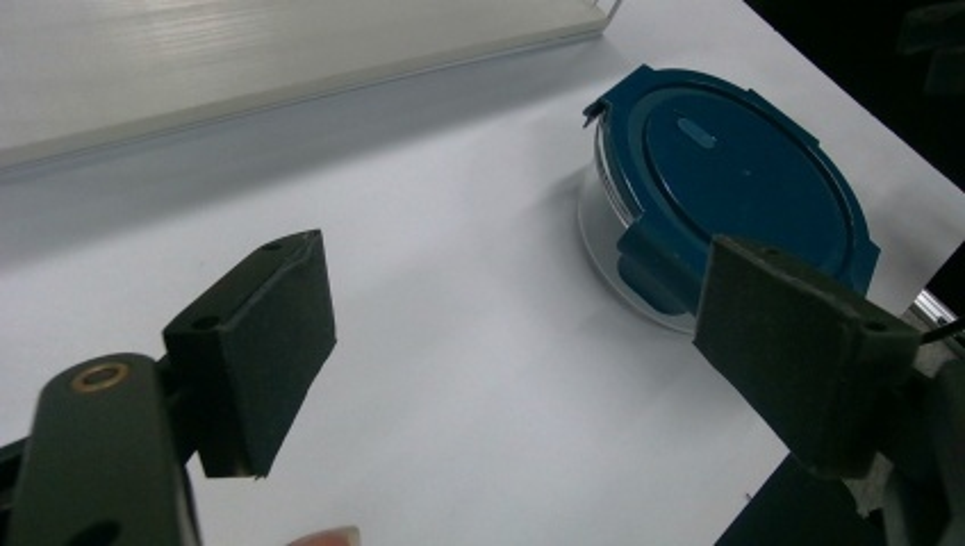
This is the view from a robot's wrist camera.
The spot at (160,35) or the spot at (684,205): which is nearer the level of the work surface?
the spot at (160,35)

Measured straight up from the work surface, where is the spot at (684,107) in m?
~0.070 meters

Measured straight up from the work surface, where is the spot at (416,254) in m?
~0.000 meters

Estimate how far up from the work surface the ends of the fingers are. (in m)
~0.118 meters

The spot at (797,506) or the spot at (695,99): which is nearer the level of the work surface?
the spot at (797,506)

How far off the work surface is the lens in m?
~0.208 meters

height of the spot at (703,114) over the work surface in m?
~0.070 meters

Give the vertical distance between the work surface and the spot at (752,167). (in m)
~0.070 meters

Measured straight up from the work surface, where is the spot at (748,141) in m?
~0.070 meters

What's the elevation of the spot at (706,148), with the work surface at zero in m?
~0.070 meters

